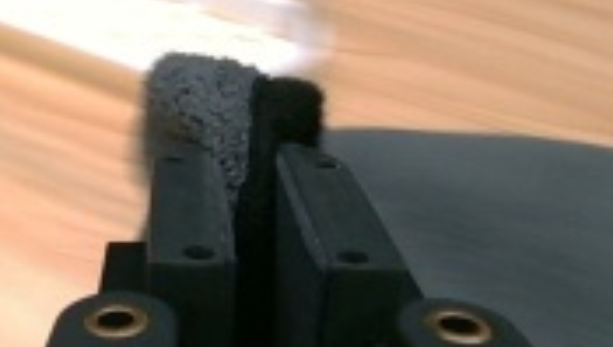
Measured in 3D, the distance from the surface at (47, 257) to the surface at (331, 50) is 16.8 cm.
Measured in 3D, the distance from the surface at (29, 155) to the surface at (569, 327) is 18.9 cm.
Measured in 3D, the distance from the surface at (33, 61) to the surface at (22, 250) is 10.8 cm.
